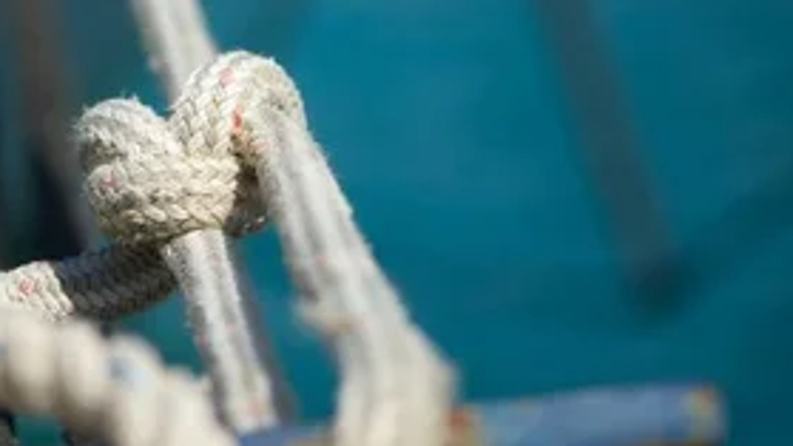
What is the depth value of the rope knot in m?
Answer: 0.669 meters
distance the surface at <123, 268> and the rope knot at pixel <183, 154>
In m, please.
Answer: 0.035 meters
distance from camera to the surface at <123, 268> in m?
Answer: 0.675 meters
